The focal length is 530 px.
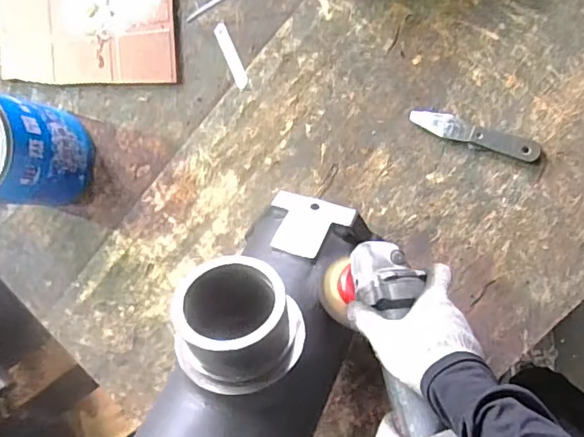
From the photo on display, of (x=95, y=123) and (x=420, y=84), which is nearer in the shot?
(x=420, y=84)

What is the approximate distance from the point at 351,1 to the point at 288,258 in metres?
0.397

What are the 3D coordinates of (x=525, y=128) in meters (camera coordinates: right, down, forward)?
(0.320, -0.123, 0.707)

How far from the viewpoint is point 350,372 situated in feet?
2.558

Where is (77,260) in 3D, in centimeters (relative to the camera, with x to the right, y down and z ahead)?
(-34.0, 7.2, 92.2)

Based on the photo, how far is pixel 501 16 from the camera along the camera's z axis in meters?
0.720

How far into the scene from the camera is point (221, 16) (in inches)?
32.88

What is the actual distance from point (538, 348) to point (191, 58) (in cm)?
88.4

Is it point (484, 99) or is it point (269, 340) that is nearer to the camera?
point (269, 340)

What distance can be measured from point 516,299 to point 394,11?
437 millimetres

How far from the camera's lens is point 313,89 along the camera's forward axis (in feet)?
2.617

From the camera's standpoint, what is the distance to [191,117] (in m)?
0.857

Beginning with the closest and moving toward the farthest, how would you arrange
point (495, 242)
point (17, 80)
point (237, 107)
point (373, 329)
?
point (373, 329) → point (495, 242) → point (237, 107) → point (17, 80)

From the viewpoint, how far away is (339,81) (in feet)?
2.576

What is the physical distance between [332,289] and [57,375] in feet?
3.687

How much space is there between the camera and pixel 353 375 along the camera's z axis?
0.778m

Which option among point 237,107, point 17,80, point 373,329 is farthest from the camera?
point 17,80

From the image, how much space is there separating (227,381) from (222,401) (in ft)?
0.063

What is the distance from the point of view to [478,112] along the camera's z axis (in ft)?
2.385

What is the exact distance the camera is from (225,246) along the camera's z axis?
83.8 centimetres

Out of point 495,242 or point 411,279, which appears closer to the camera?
point 411,279

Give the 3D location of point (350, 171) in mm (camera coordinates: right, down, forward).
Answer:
(87, -66, 779)

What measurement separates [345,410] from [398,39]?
21.41 inches
